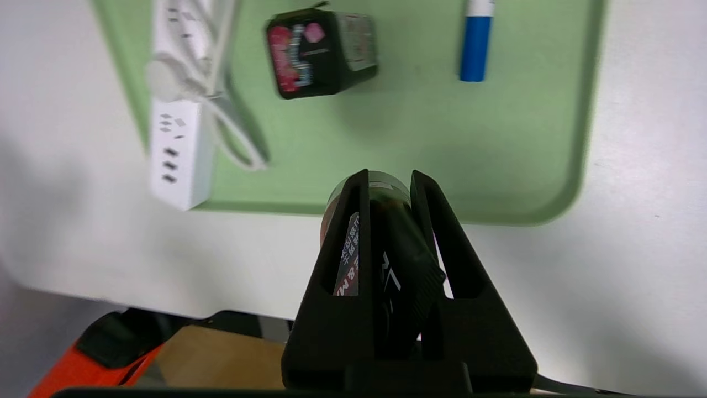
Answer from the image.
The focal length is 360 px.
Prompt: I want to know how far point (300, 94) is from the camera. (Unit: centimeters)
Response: Depth: 20 cm.

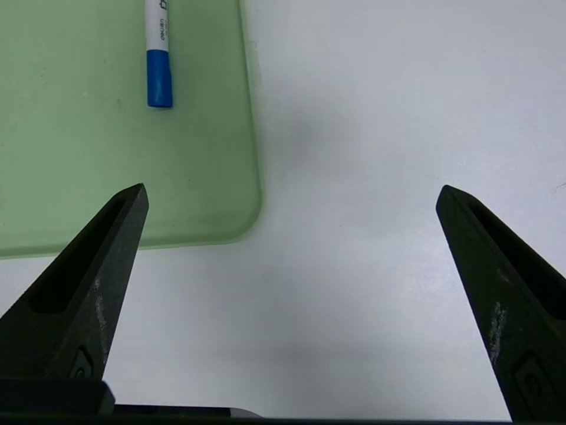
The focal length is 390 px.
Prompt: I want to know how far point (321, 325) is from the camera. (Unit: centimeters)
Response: Depth: 29 cm.

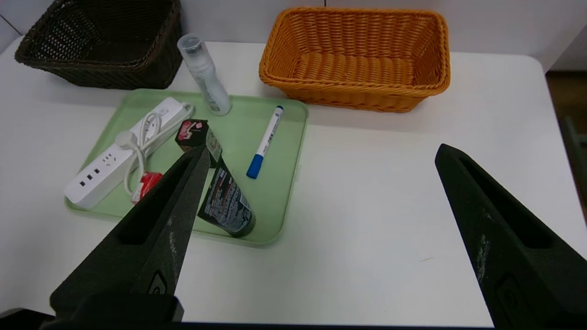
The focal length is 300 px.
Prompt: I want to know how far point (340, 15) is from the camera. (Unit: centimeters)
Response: Depth: 54 cm.

